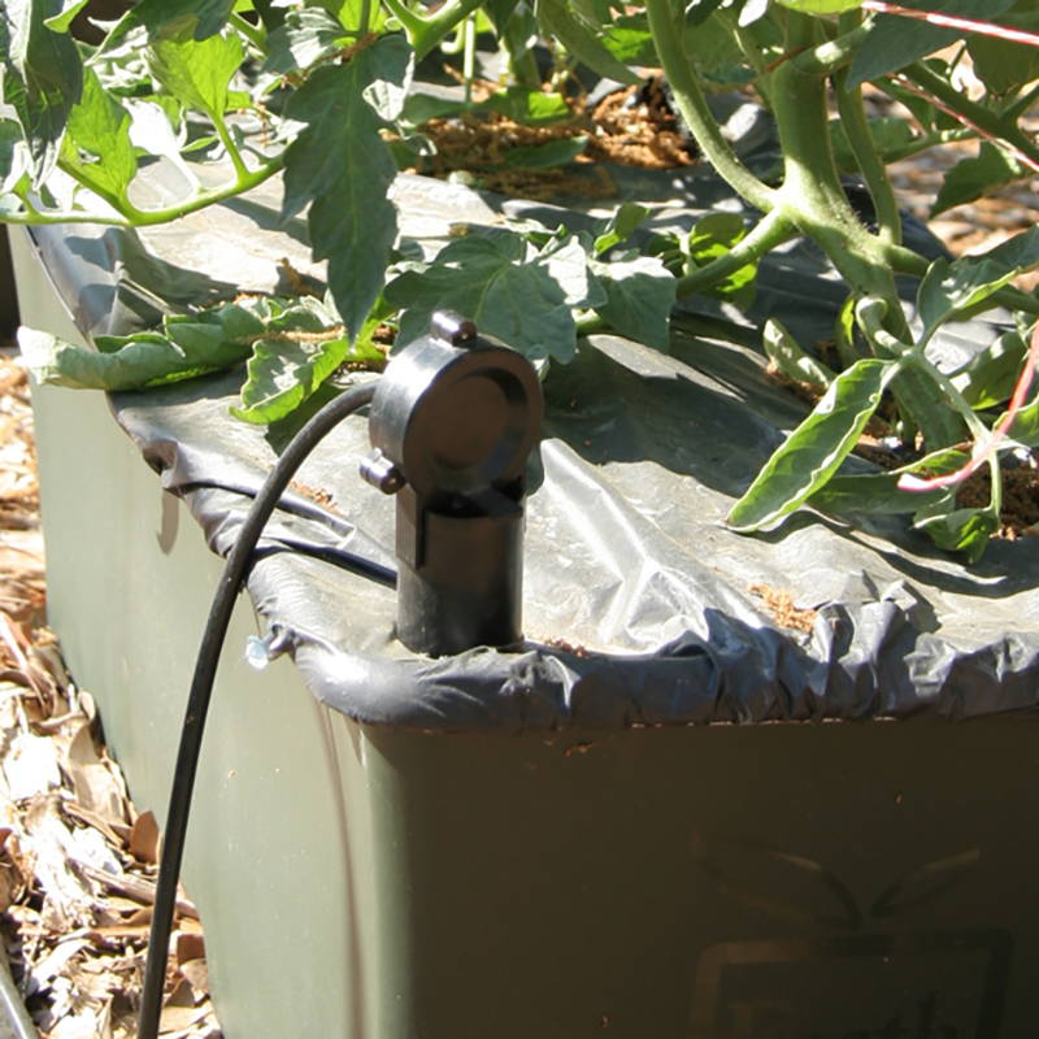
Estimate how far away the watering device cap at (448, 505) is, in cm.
86.7
